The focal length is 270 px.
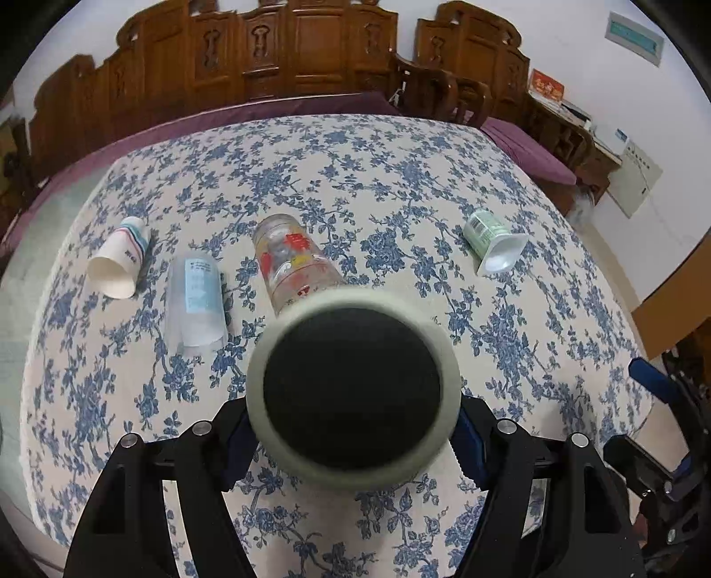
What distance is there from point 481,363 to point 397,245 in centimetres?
16.3

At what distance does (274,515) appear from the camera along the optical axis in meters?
0.158

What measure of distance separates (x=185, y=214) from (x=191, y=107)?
3.306 feet

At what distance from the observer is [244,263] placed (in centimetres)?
28.0

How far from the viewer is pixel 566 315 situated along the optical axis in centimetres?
28.8

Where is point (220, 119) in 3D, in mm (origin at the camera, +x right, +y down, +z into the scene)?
(-506, -685, 762)

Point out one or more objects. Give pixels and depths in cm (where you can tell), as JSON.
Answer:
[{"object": "green yoghurt pot", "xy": [493, 240], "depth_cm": 26.4}, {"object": "printed glass", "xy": [289, 262]}, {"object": "paper cup", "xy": [118, 260]}, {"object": "pale grey-green cup", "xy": [353, 391], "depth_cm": 8.8}, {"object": "floral tablecloth", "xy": [400, 187], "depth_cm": 37.8}, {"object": "clear plastic cup", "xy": [195, 303]}]

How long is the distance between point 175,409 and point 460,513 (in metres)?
0.262

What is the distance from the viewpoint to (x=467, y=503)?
0.172 meters

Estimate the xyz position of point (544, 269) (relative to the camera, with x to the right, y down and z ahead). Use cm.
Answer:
(27.5, -4.8, 32.8)

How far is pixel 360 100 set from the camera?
89.2 cm

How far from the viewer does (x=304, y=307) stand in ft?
0.340

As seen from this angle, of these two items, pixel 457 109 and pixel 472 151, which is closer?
pixel 472 151

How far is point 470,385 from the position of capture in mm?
231

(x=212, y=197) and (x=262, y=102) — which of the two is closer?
(x=212, y=197)

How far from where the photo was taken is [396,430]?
81 mm

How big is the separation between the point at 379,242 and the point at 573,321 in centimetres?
28.8
